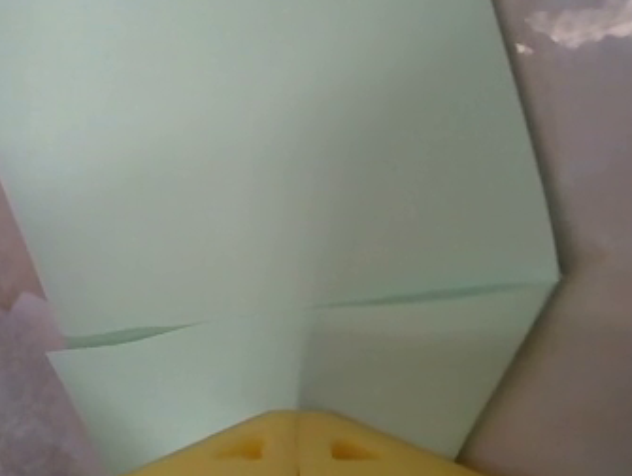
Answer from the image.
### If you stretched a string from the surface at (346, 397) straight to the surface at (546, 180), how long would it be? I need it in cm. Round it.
4 centimetres

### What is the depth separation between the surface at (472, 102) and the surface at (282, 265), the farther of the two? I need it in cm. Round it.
2 centimetres

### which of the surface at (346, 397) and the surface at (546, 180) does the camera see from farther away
The surface at (346, 397)

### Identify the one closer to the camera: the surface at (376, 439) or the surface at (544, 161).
The surface at (544, 161)

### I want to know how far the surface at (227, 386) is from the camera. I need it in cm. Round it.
10 centimetres

